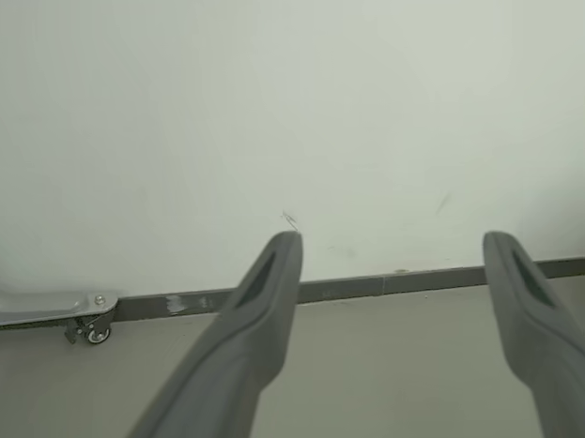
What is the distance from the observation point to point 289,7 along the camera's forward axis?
629 mm

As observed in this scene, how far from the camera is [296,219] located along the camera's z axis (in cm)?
80.1

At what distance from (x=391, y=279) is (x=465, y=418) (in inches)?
11.78

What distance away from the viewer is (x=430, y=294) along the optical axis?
882mm

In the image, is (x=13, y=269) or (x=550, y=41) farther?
(x=13, y=269)

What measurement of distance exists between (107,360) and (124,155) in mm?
335

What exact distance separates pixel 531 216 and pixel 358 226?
1.115 ft

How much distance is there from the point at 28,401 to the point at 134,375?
0.467 ft

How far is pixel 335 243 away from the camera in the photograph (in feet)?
2.729

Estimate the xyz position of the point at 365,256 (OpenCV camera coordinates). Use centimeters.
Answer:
(13.7, 7.0, 85.0)

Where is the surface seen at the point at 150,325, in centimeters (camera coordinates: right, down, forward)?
(-24.0, 18.7, 87.6)

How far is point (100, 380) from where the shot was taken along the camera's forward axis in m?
0.782

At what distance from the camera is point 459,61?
2.143 ft

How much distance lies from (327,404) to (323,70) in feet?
1.645

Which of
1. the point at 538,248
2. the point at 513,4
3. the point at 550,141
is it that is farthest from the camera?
the point at 538,248

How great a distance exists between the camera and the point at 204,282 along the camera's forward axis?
870 millimetres

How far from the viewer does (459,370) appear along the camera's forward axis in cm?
72.6

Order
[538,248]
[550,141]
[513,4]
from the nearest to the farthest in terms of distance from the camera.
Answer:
1. [513,4]
2. [550,141]
3. [538,248]

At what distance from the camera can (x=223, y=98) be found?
69.6 centimetres

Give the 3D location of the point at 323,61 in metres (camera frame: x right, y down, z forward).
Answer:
(0.045, -0.228, 0.663)

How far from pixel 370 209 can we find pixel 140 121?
0.378m

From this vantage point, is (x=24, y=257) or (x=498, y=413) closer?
(x=498, y=413)

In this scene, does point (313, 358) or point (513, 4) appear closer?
point (513, 4)
